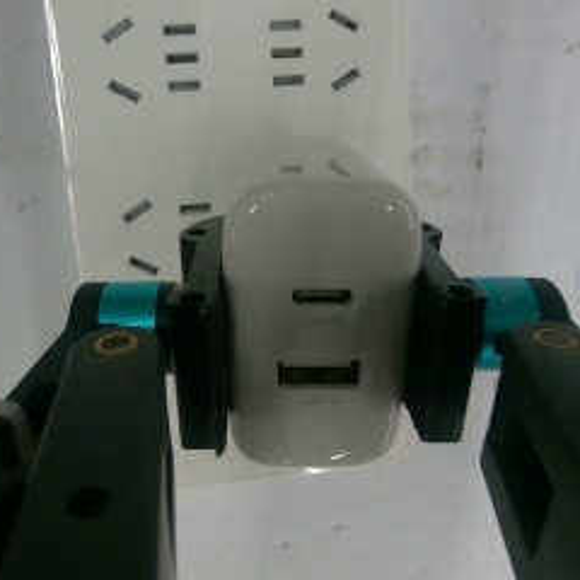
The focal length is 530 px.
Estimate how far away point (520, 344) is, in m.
0.073
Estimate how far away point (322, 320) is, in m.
0.089
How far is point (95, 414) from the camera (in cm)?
6.0
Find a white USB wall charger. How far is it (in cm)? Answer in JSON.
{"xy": [322, 223], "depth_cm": 8.5}
